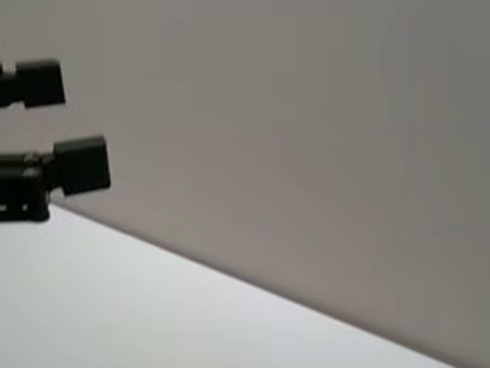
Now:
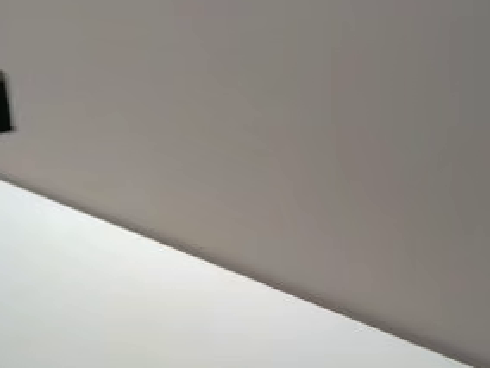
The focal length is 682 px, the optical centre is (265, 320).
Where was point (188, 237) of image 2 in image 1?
[276, 279]
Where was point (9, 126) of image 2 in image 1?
[108, 183]
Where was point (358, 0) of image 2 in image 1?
[437, 51]
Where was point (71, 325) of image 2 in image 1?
[163, 362]
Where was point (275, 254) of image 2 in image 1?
[359, 296]
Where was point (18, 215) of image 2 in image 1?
[118, 258]
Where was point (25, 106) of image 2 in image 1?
[127, 158]
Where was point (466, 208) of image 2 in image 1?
out of view
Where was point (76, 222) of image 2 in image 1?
[171, 264]
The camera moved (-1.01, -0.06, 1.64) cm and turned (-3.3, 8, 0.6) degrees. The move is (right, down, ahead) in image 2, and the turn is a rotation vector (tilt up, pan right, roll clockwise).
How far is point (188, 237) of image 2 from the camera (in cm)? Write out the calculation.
Same point in image 1: (276, 279)
Lens distortion: small
Corrected for the turn = (276, 279) rotated by (3.3, -8, -0.6) degrees = (179, 239)
Disparity in x = 179 - 188 = -9 px, too small to triangulate
Estimated depth ≈ 61.8 cm
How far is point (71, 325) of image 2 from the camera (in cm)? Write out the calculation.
Same point in image 1: (163, 362)
Lens distortion: small
Corrected for the turn = (163, 362) rotated by (3.3, -8, -0.6) degrees = (63, 325)
Disparity in x = 63 - 71 = -8 px, too small to triangulate
Estimated depth ≈ 52.2 cm
